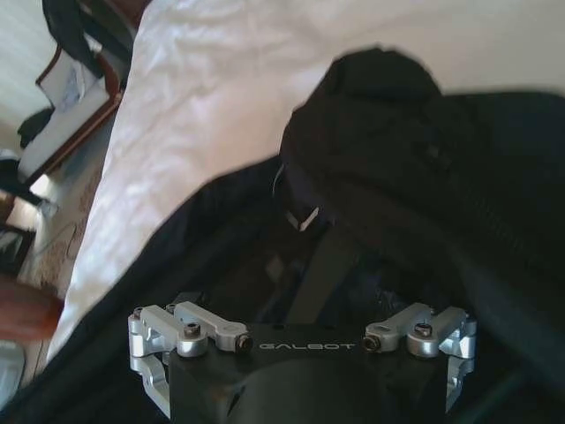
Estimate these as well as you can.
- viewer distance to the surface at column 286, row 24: 47.5 cm
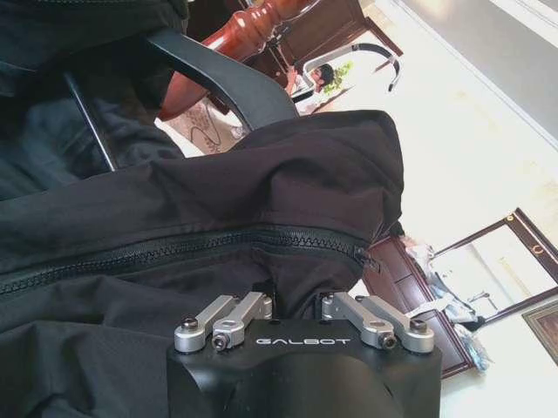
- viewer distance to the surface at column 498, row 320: 280.3 cm
